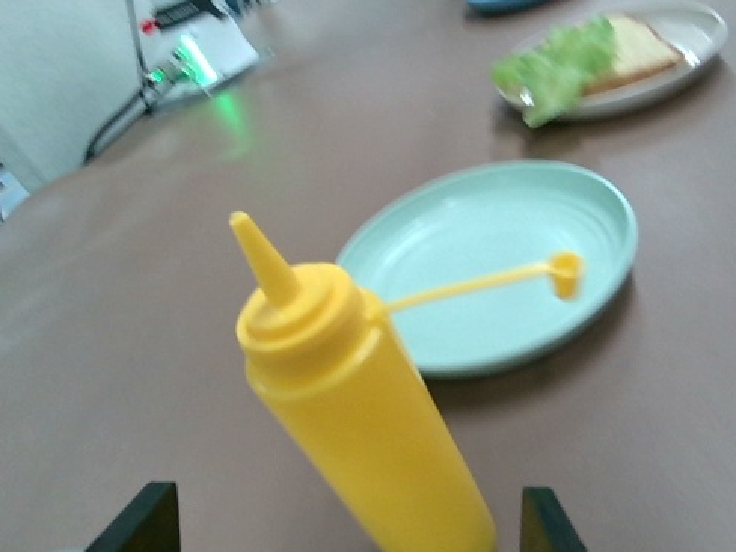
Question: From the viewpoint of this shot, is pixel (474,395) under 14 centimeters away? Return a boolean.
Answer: false

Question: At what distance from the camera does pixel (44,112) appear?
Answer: 111.3 centimeters

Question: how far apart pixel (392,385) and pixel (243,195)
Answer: 50.7 centimeters

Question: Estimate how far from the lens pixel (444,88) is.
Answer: 67.0 centimeters

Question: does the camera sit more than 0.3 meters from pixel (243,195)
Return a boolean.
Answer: true

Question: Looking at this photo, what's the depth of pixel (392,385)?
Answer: 17.3 centimeters

